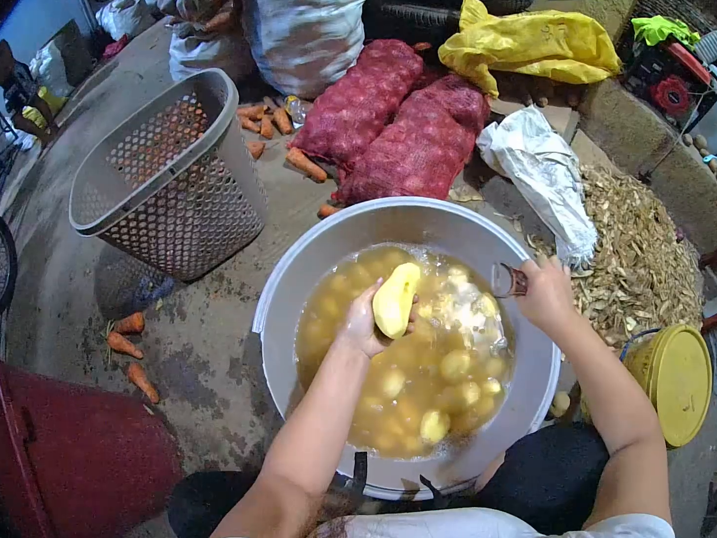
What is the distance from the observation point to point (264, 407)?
0.651 metres

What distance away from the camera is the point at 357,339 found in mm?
374

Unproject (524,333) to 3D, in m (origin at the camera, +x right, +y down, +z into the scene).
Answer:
(0.360, 0.144, 0.581)

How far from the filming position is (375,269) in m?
0.694

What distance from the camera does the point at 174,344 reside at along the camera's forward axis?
71.2cm

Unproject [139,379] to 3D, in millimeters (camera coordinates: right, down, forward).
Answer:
(-622, 299, 637)

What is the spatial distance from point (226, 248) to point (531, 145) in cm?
92.6

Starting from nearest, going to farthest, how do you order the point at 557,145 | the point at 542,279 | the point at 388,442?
the point at 542,279 → the point at 388,442 → the point at 557,145

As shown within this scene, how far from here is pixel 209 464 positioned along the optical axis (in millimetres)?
602

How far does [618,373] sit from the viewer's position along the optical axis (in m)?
0.247

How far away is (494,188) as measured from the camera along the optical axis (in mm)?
831

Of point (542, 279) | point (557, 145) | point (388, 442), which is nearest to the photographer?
point (542, 279)

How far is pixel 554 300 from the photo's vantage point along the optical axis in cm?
33.6

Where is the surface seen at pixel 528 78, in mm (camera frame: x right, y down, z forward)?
(602, -713, 822)

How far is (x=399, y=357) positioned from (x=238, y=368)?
405 millimetres

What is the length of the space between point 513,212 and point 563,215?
0.166 m

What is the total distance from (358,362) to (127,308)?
83.6 centimetres

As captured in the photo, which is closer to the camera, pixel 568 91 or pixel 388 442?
pixel 388 442

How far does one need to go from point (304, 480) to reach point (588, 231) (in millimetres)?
827

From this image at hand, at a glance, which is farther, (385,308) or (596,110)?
(596,110)

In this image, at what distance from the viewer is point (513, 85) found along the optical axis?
843mm

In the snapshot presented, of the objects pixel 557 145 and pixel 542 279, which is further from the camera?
pixel 557 145

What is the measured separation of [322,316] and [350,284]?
3.78 inches
